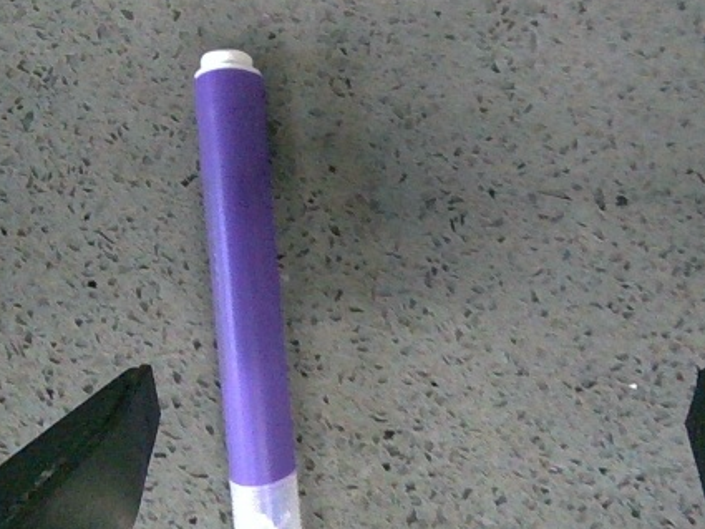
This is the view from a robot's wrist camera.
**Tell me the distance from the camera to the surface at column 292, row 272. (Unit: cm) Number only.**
16.2

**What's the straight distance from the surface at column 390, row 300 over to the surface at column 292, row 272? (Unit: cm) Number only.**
2.5

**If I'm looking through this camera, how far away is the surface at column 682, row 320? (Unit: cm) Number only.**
16.5

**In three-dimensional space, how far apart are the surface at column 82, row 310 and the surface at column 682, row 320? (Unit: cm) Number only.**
14.8

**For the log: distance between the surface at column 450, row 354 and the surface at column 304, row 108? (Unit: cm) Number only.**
7.1

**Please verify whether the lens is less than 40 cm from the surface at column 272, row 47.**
yep

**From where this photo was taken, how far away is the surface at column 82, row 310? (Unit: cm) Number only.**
16.0

